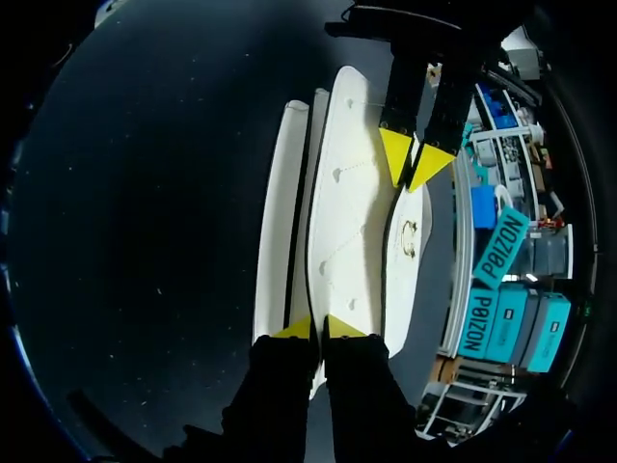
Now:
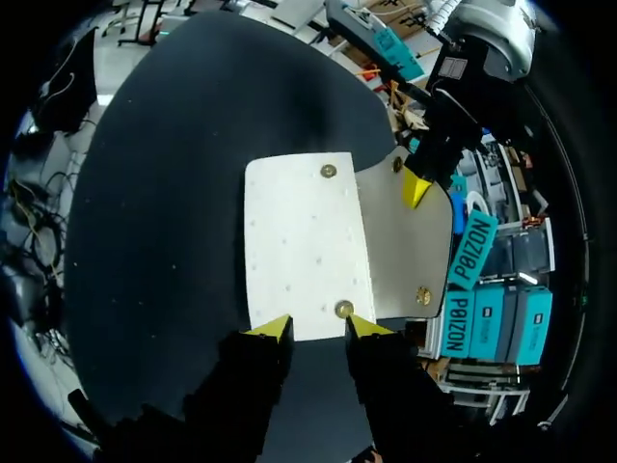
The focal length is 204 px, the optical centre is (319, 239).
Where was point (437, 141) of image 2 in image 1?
moved
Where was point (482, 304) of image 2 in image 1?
[505, 305]
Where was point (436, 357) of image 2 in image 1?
[453, 355]
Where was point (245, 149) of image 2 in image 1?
[294, 85]
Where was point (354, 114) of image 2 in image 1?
hidden
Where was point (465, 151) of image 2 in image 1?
[486, 142]
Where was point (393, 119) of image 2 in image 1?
hidden
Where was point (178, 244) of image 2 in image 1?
[167, 245]
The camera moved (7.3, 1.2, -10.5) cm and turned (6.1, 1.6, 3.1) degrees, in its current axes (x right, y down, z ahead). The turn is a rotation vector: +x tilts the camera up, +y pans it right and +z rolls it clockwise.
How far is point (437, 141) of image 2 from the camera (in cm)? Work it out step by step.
Match in image 1: it moved, so can't triangulate
Depth by eye ≈ 14.3 cm
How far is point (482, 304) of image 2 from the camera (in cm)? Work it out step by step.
Match in image 1: (505, 305)
Lens distortion: too large to triangulate
Depth by eye ≈ 67.5 cm
